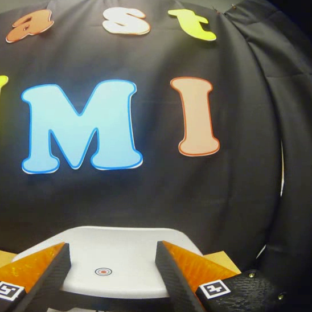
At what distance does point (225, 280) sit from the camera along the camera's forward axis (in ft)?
0.23

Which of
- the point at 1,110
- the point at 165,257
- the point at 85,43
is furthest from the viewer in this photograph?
the point at 85,43

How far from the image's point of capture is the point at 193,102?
1.829 feet

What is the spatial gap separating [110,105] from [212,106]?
1.097 ft

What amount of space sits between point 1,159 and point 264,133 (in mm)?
920

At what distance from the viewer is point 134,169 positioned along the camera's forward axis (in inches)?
20.08

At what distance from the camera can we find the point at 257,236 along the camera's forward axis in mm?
619

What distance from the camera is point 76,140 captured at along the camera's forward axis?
1.515 ft

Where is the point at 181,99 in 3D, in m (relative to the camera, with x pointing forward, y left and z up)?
(0.549, -0.087, 0.202)

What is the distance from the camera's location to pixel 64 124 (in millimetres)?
454

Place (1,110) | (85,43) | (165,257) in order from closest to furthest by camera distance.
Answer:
1. (165,257)
2. (1,110)
3. (85,43)

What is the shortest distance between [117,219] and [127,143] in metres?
0.25

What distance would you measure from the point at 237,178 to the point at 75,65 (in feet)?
2.27

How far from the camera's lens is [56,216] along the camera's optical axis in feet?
1.47

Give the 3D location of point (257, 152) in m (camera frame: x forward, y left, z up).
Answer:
(0.606, -0.386, 0.022)

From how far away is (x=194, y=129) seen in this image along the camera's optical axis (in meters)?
0.56

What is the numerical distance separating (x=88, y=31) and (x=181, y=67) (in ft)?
1.22

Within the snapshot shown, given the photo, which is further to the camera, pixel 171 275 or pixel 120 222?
pixel 120 222

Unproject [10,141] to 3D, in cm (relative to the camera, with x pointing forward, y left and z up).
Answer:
(41.2, 43.0, 6.1)

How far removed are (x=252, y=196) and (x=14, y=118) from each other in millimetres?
871

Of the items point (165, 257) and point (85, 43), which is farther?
point (85, 43)

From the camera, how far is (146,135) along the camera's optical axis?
1.702ft

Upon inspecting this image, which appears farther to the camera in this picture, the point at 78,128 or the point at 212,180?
the point at 212,180
